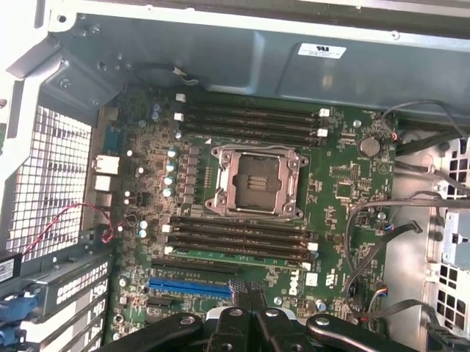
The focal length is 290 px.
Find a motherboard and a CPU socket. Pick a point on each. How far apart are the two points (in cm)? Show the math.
Motherboard: at (240, 190), depth ≈ 30.5 cm
CPU socket: at (258, 176), depth ≈ 30.6 cm
Offset across the image ≈ 2.4 cm
Depth offset = 30.6 - 30.5 = 0.1 cm
Straight-line distance = √(offset across the image² + depth offset²) = √(2.4² + 0.1²) = 2.4 cm
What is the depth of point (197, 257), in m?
0.280
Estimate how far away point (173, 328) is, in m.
0.087
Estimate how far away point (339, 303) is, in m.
0.302
